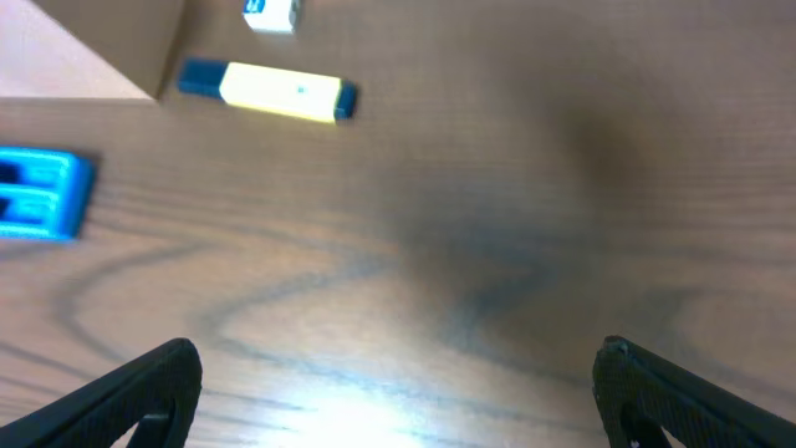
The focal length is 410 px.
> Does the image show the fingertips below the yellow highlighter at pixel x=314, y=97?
Yes.
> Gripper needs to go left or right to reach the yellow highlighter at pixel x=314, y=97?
I'd say left.
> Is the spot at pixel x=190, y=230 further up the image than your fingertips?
Yes.
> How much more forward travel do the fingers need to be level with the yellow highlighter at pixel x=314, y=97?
The yellow highlighter at pixel x=314, y=97 is 0.180 m ahead.
